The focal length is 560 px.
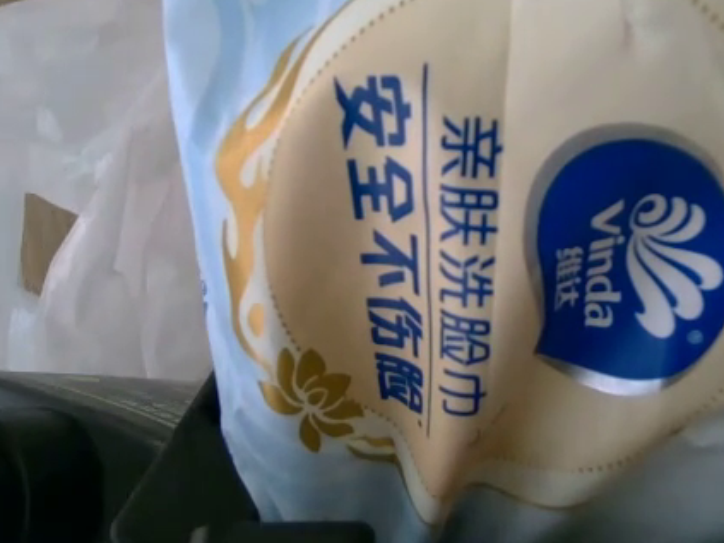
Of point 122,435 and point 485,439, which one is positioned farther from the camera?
point 122,435

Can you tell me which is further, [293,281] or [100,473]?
[100,473]

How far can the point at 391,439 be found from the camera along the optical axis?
0.218 ft

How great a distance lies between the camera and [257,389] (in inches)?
2.62

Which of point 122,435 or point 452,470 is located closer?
point 452,470

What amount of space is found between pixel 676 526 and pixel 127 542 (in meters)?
0.07

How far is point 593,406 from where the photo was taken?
5.9cm

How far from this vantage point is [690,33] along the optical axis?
0.05 meters

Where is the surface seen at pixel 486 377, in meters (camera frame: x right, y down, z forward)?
(0.013, 0.011, 0.059)

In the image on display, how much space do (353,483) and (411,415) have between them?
0.01 m

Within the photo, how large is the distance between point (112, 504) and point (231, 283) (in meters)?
0.06

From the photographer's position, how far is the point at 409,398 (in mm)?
63

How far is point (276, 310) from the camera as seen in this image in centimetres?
6.2

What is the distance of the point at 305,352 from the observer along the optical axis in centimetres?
6.3

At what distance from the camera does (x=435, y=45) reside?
49mm

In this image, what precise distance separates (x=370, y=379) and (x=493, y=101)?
0.107 ft

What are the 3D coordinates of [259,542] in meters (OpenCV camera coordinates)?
(-0.012, 0.031, 0.065)

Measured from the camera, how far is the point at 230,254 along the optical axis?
0.06 metres

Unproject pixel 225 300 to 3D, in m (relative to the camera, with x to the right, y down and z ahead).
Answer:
(-0.015, 0.003, 0.066)

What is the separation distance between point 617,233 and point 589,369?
0.050ft

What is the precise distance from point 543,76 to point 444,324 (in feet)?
0.09
